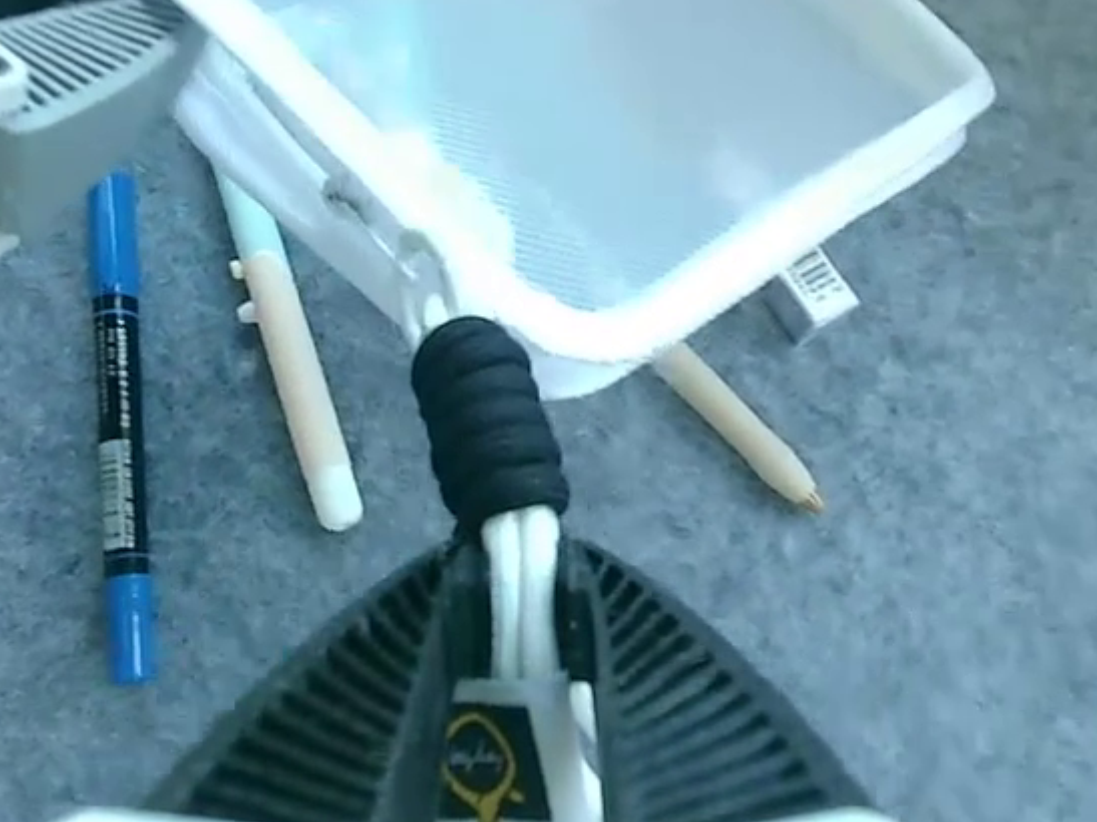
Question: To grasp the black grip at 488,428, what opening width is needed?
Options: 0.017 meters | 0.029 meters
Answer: 0.017 meters

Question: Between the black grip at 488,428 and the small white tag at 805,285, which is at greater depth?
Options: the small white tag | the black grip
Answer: the small white tag

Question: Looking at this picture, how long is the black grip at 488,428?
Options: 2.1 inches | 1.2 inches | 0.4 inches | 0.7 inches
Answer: 1.2 inches

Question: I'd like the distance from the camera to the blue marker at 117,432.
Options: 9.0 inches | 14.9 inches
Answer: 9.0 inches

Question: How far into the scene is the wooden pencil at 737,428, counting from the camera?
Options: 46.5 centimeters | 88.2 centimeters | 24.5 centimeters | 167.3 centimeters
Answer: 24.5 centimeters

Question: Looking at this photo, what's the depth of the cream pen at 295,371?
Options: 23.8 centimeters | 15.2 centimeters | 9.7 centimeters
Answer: 23.8 centimeters

